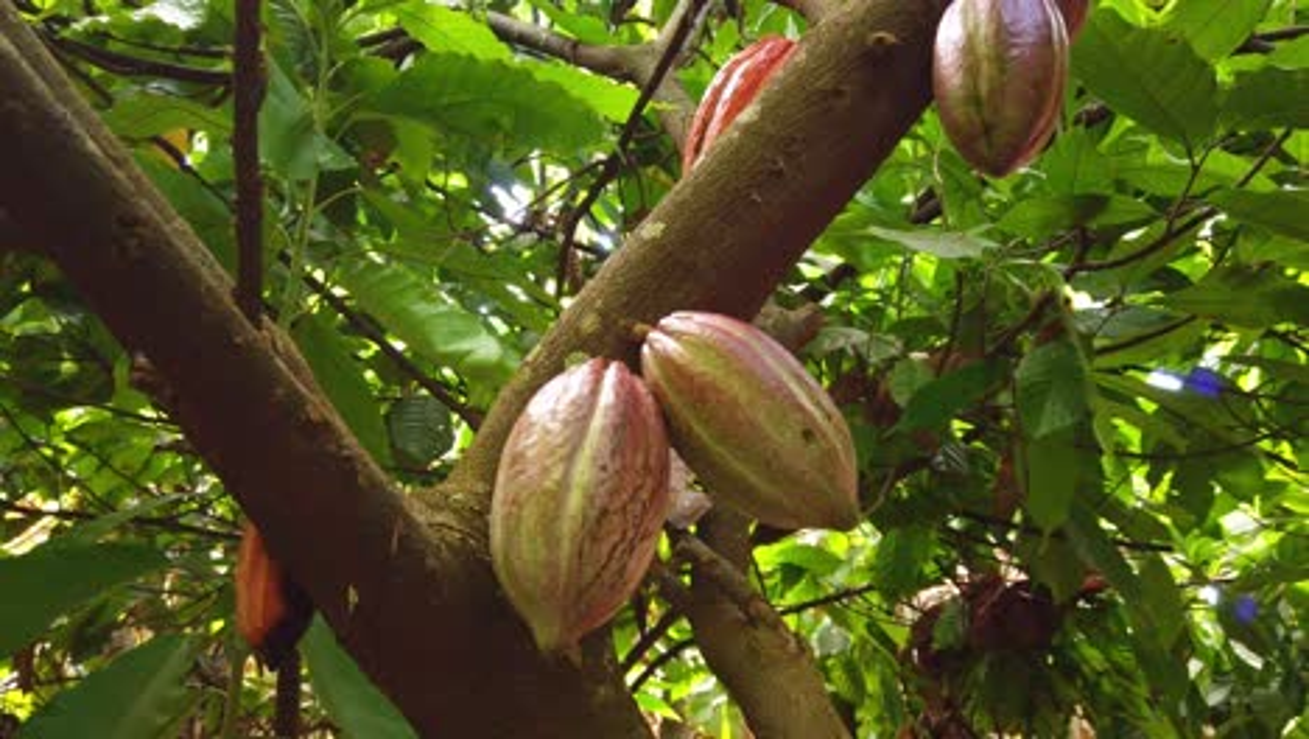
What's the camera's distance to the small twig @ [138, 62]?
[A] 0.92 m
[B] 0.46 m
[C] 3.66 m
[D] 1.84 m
D
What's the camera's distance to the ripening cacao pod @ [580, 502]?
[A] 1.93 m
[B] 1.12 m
B
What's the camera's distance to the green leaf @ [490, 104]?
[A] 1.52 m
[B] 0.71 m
A
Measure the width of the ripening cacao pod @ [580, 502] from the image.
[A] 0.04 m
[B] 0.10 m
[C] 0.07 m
B
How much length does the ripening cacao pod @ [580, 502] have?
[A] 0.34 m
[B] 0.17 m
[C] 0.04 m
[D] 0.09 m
B
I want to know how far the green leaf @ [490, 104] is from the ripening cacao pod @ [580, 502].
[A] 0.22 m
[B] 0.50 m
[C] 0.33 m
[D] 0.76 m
B
